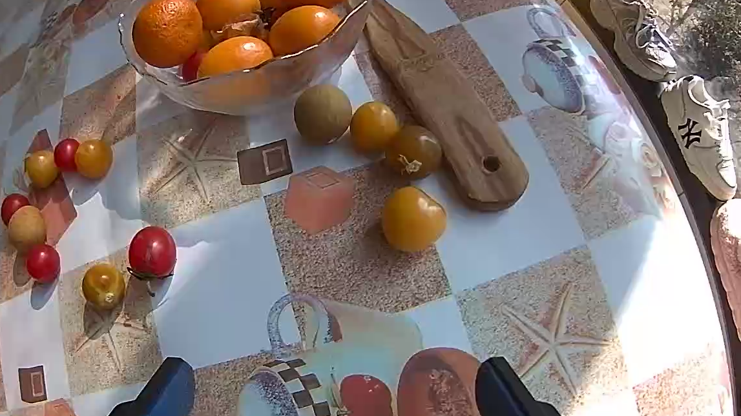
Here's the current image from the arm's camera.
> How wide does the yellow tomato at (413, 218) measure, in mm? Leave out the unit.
25
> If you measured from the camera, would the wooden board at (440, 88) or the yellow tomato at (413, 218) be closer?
yellow tomato
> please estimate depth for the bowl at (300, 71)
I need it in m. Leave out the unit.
0.146
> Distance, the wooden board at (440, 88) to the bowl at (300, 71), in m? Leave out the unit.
0.066
